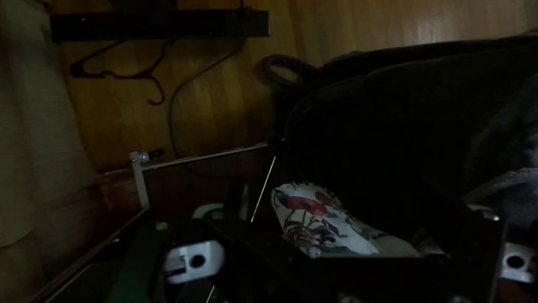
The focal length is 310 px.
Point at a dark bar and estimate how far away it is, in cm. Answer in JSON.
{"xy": [202, 25], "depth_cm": 90.4}
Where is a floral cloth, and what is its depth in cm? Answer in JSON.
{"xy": [308, 211], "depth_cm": 40.1}
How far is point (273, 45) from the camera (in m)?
1.06
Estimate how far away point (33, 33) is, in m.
0.88
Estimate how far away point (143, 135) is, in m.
1.05
